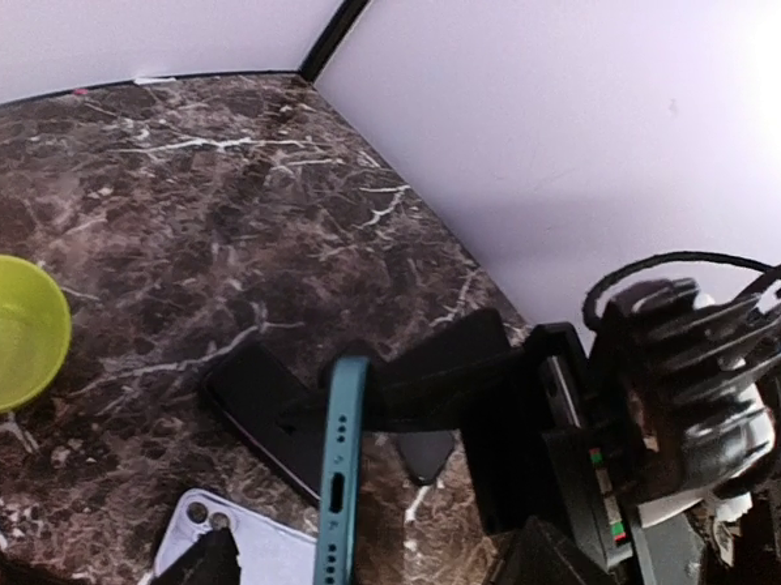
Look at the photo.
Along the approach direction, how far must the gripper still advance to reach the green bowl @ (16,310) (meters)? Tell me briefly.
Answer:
0.173 m along the approach axis.
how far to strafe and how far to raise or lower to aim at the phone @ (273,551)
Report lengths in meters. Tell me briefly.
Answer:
Correction is 0.074 m to the left and 0.193 m down.
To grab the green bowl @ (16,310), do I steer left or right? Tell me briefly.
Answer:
I'd say left.
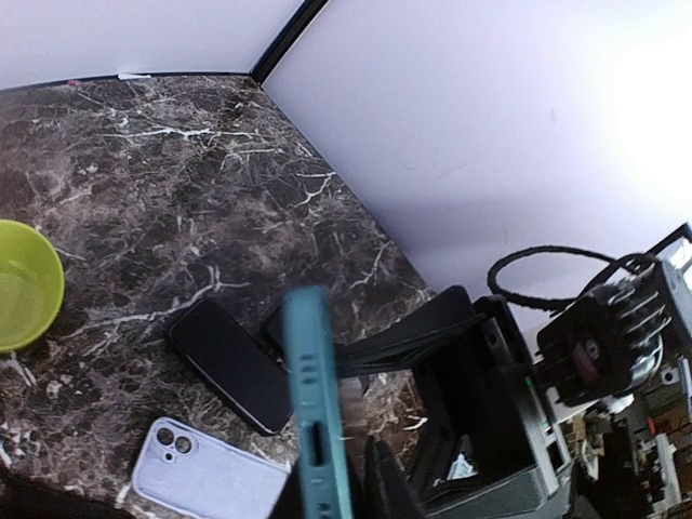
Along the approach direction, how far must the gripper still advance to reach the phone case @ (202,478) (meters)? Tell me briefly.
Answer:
0.110 m along the approach axis.
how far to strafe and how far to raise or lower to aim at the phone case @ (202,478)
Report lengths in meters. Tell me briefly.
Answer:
Correction is 0.122 m to the left and 0.200 m down.
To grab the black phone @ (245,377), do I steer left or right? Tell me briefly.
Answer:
I'd say left.
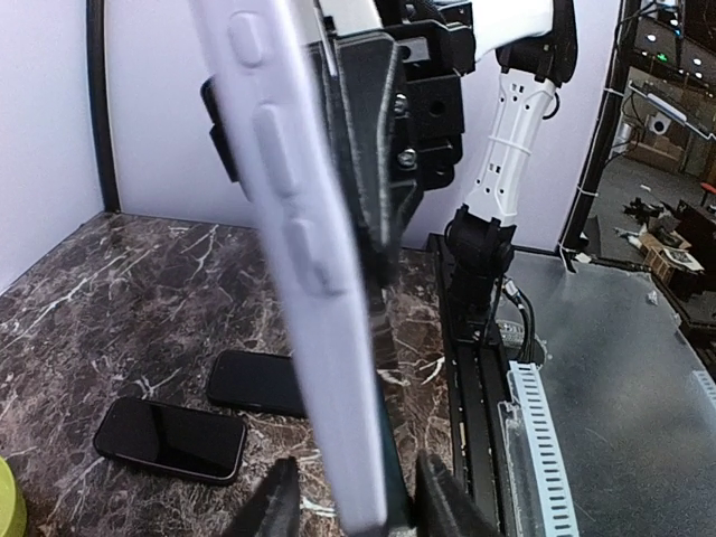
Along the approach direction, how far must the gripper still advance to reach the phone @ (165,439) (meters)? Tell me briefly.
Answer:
0.158 m along the approach axis.
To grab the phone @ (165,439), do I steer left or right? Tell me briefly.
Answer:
I'd say left.
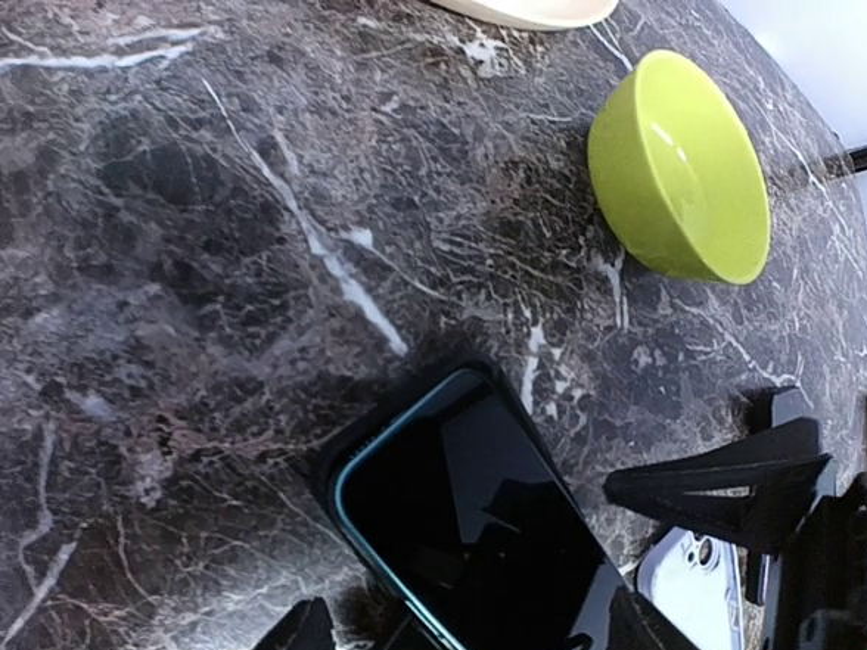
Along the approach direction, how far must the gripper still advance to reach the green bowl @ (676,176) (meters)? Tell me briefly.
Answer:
0.197 m along the approach axis.
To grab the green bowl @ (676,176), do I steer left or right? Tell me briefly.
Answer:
I'd say right.
